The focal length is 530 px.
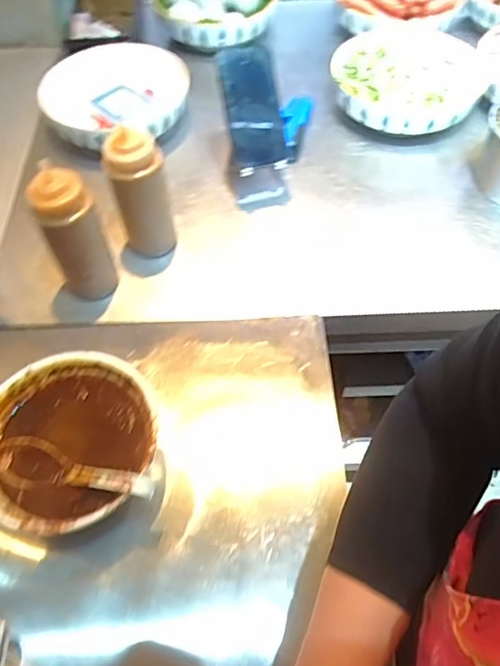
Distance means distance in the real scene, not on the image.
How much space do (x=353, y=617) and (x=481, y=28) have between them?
1.069 metres

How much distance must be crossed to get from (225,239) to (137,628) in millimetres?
485

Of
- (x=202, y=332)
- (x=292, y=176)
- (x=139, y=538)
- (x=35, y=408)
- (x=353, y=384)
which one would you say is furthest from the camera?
(x=353, y=384)

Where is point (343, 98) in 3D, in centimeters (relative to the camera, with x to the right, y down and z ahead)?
(14.3, -36.3, 82.5)

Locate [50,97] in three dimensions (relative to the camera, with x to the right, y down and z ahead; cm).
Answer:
(-32.4, -38.2, 86.7)

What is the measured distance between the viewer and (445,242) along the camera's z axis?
0.748 m

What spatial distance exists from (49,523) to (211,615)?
17.0 cm

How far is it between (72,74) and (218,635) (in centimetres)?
84.1

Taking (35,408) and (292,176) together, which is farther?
(292,176)

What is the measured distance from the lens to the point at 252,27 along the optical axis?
937 millimetres

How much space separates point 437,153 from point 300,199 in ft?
0.755

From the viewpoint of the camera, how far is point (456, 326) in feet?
2.211

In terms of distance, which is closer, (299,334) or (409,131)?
(299,334)

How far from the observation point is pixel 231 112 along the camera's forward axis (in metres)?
0.692

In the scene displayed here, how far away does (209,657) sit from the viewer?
47.8 centimetres

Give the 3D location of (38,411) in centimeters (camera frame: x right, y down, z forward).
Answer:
(-22.3, 8.3, 56.3)

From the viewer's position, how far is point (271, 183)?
30.87 inches

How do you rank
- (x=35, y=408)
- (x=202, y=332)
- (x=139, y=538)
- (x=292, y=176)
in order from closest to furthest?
1. (x=139, y=538)
2. (x=35, y=408)
3. (x=202, y=332)
4. (x=292, y=176)

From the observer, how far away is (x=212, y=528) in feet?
1.682

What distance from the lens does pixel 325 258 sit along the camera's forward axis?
772mm

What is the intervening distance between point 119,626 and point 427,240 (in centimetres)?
60.2

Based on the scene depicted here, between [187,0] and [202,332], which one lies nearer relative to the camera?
[202,332]

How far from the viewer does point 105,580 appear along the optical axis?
0.491 meters
